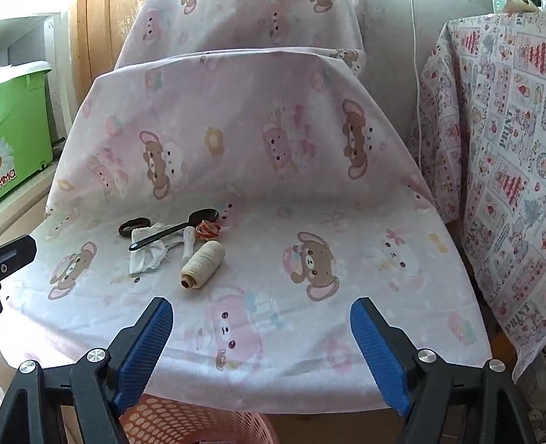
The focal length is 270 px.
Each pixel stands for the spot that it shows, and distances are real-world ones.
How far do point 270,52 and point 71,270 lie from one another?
337mm

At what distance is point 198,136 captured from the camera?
31.4 centimetres

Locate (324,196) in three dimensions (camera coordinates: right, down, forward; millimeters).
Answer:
(67, -33, 346)

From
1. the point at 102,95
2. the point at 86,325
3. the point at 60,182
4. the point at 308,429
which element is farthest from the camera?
the point at 308,429

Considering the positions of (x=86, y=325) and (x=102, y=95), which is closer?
(x=86, y=325)

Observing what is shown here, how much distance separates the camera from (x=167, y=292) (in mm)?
225

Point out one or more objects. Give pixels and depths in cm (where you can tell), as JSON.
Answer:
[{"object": "pink basket", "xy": [158, 428], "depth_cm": 33.6}, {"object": "tissue", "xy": [147, 257], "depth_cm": 25.4}, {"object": "patterned cloth", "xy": [525, 152]}, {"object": "spool", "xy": [203, 268], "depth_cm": 22.8}]

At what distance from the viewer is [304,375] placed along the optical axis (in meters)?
0.161

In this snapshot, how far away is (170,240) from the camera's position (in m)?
0.287

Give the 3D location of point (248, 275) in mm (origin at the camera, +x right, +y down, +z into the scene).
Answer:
(-23, 50, 245)

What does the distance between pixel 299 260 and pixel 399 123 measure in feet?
1.261

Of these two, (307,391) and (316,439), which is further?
(316,439)

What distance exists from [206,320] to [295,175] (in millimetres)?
209

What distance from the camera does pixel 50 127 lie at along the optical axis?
20.46 inches

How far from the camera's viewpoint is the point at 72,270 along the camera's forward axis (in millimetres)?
240

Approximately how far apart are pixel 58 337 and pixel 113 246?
13.4cm

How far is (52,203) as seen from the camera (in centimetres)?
34.8

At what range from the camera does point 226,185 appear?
34.7 cm
